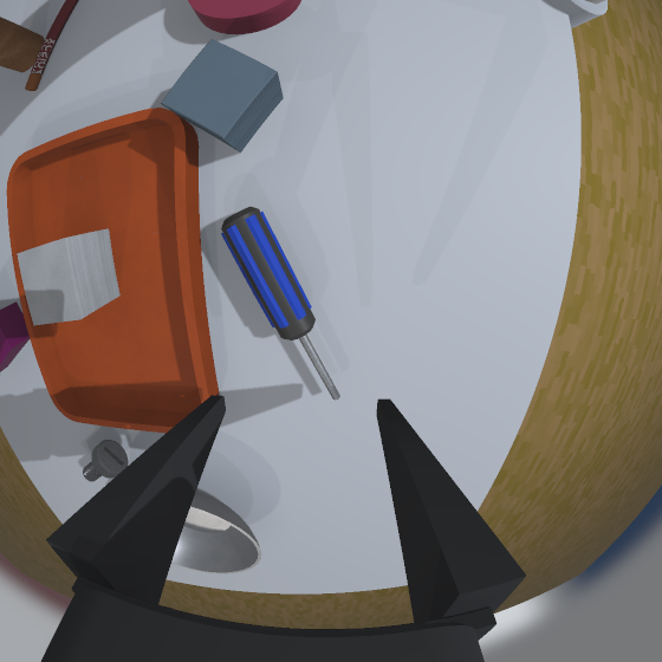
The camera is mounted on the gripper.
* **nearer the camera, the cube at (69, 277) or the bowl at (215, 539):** cube
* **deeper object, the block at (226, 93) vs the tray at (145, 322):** tray
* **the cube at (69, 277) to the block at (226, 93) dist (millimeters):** 112
